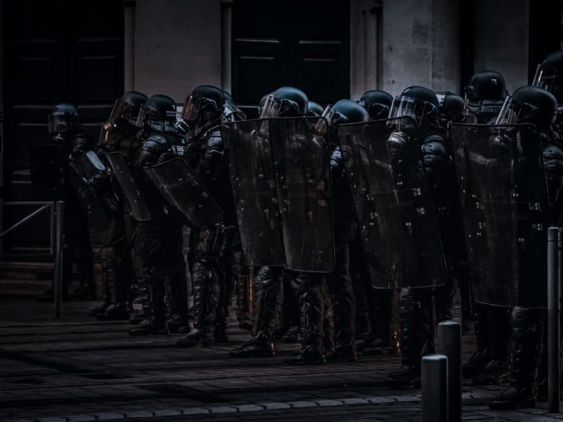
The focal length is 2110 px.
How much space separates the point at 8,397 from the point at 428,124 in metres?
3.96

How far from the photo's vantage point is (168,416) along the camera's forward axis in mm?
12337

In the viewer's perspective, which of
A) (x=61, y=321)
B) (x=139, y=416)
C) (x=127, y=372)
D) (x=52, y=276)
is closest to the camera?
(x=139, y=416)

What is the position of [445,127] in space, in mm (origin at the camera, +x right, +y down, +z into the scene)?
(1375, -701, 17735)

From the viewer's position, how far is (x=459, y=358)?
7.74 m

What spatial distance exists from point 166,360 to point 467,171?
424 cm

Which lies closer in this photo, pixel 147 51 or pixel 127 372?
pixel 127 372

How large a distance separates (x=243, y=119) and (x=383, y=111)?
1372 millimetres

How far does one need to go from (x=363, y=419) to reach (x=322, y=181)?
3.75 metres

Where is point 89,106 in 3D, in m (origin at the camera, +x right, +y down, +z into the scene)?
(-2.51, -1.36, 27.49)

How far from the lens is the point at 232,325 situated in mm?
21406

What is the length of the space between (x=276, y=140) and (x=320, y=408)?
139 inches

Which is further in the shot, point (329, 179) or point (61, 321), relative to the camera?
point (61, 321)

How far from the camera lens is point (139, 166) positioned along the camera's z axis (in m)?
19.1

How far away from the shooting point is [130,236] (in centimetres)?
2090

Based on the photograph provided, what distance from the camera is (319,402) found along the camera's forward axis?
13179 mm

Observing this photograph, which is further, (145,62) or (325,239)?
(145,62)

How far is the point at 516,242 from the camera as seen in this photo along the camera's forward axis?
42.3ft

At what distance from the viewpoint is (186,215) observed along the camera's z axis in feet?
59.4

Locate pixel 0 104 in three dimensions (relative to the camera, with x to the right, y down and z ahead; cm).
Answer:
(-367, -139, 2746)

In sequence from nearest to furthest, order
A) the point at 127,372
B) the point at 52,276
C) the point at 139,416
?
the point at 139,416 < the point at 127,372 < the point at 52,276

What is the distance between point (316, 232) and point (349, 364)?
3.99 feet

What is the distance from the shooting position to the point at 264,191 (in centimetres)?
1650
